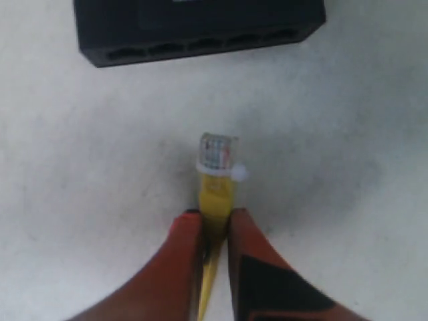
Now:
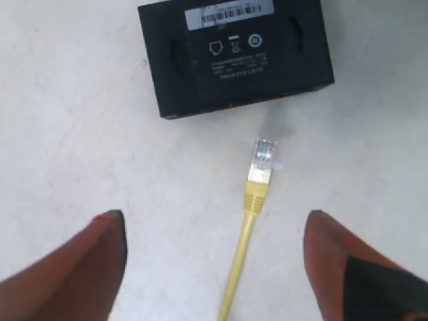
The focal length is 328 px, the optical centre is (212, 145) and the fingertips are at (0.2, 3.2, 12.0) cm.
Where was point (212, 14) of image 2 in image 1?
out of view
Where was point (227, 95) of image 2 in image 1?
[180, 26]
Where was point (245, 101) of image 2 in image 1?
[206, 42]
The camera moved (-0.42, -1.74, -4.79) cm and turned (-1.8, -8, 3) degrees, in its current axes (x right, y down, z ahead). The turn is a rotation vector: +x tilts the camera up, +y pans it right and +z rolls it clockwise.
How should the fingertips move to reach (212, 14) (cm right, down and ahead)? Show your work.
Same point in image 1: out of view, so can't triangulate
Estimated depth: about 15.0 cm
Right of the camera = (x - centre x) * depth / focal length = (212 - 212) * 15.0 / 328 = 0.0 cm
Down from the camera = (y - centre y) * depth / focal length = (14 - 145) * 15.0 / 328 = -6.0 cm
Offset = (right, down, depth) - fingertips = (0.0, -6.0, 15.0) - (0.2, 3.2, 12.0) = (-0.2, -9.2, 3.0) cm
Between the fingers? no
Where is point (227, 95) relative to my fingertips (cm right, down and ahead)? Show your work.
Same point in image 1: (180, 26)
Lens distortion: small
Without the rotation = (180, 26) rotated by (1.8, 8, -3) degrees = (219, 16)
Shift in y = 16 - 95 = -79 px
Pixels from centre = 16 - 145 = -129 px
Depth = (focal length * move down - pixels from centre * move ahead) / shift = (328 * (-1.74) - (-129) * (-4.79)) / (-79) = (-570.72 - 617.91) / (-79) = -1188.63 / (-79) = 15.0 cm
Right of the camera = (x - centre x) * depth / focal length = (227 - 212) * 15.0 / 328 = 0.7 cm
Down from the camera = (y - centre y) * depth / focal length = (95 - 145) * 15.0 / 328 = -2.3 cm
Offset = (right, down, depth) - fingertips = (0.7, -2.3, 15.0) - (0.2, 3.2, 12.0) = (0.5, -5.5, 3.0) cm
Between the fingers? no
